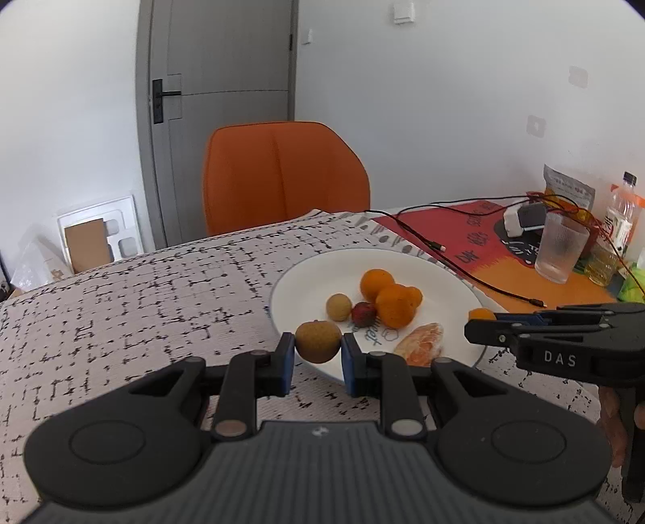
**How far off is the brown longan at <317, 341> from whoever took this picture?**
0.137 m

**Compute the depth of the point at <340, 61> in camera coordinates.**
1.137 m

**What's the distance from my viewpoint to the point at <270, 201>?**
0.743 m

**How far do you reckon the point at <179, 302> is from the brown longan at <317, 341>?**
0.231 m

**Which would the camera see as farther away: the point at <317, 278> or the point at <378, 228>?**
the point at <378, 228>

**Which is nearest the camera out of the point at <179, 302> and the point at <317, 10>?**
the point at <179, 302>

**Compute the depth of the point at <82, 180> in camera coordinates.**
1.122 m

